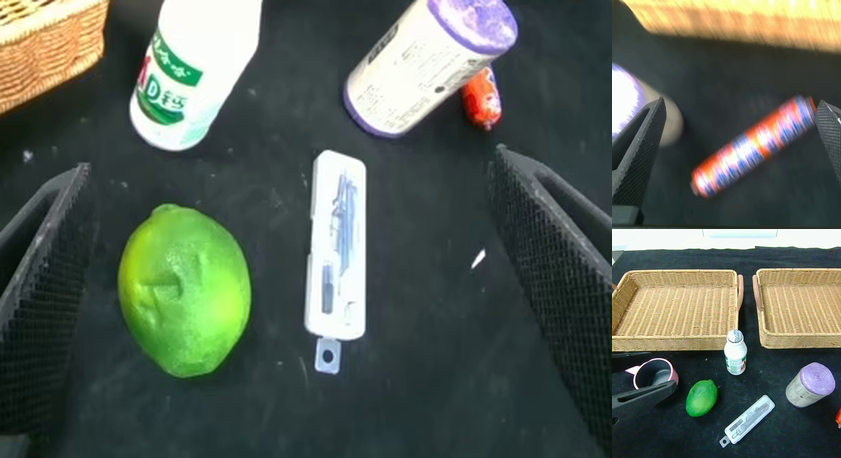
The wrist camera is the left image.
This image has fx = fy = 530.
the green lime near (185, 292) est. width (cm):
7
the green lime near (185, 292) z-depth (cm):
24
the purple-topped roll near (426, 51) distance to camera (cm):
34
